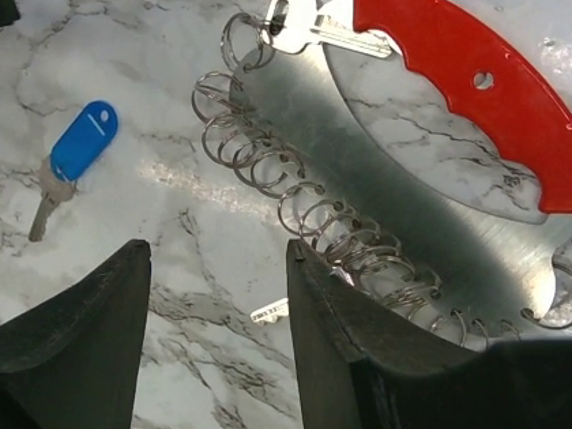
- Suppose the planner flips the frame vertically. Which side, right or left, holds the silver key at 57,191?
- Left.
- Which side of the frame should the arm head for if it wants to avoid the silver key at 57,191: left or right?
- Right.
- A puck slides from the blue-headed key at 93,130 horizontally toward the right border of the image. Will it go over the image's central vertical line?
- Yes.
